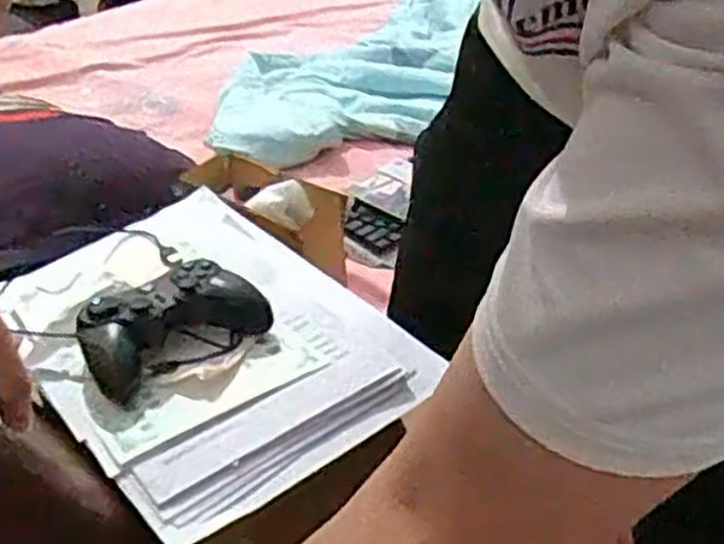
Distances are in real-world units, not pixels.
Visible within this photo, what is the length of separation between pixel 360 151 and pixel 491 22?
0.819m

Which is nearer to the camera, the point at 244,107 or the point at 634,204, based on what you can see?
the point at 634,204

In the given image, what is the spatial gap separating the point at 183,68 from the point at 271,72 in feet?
0.977

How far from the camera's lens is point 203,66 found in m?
1.866

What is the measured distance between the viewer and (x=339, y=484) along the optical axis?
70.8 cm

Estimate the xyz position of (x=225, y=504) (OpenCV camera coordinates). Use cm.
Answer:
(-9.3, 15.8, 58.6)

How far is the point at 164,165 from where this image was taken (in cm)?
122.5

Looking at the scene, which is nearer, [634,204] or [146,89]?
[634,204]

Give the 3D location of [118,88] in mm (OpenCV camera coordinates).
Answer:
(-502, -378, 1751)

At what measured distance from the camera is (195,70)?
184.9 centimetres

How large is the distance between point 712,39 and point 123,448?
0.529 meters

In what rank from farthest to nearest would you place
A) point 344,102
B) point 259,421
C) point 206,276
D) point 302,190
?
point 344,102
point 302,190
point 206,276
point 259,421

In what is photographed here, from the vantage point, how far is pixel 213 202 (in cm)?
87.6

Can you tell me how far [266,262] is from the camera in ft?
2.657

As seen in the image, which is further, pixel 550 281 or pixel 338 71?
pixel 338 71

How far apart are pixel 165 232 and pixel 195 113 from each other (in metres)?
0.959

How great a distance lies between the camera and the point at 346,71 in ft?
5.339

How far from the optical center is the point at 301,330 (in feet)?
2.360

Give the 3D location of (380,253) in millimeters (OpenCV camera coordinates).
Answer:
(25, -25, 1147)

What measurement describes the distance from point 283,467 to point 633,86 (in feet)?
1.489

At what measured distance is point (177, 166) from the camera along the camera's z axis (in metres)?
1.231

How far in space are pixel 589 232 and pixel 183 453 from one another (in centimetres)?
44.8

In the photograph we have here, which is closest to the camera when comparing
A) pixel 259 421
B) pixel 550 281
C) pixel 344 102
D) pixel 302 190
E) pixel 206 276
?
pixel 550 281
